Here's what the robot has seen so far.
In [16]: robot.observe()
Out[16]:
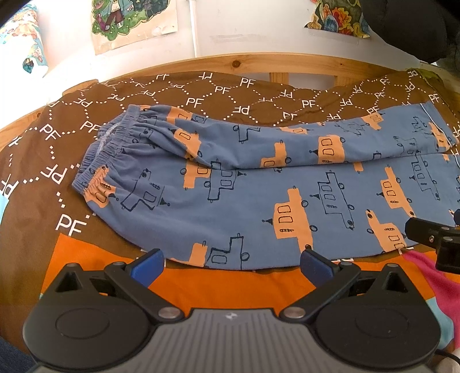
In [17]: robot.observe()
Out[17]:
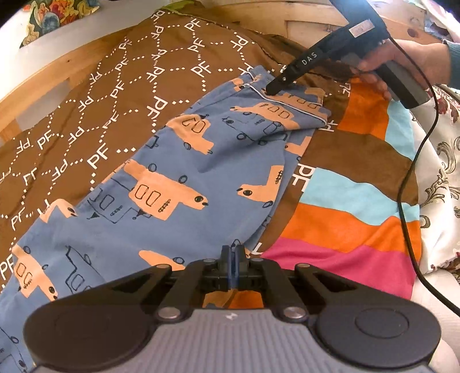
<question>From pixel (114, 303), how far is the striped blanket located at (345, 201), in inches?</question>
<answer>7 in</answer>
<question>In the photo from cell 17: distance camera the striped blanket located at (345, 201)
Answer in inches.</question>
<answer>7 in</answer>
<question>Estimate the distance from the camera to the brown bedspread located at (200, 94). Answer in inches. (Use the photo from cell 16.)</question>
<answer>16 in</answer>
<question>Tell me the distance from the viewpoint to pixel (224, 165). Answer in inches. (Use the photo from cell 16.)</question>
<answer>12 in</answer>
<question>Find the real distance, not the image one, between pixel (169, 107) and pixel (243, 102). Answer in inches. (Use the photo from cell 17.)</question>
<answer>4 in</answer>
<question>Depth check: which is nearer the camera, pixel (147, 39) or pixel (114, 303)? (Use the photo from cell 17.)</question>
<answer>pixel (114, 303)</answer>
